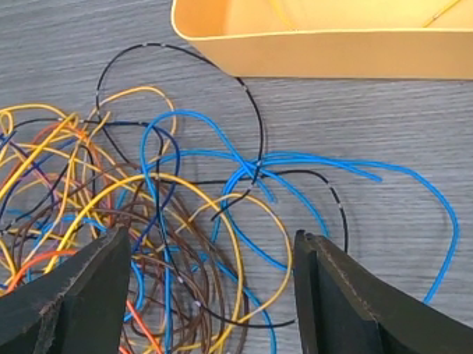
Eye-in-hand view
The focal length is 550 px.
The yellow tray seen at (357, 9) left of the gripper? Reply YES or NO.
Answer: NO
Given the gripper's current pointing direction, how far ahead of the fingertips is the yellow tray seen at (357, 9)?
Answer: 174 mm
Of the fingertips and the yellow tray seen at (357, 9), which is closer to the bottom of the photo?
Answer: the fingertips
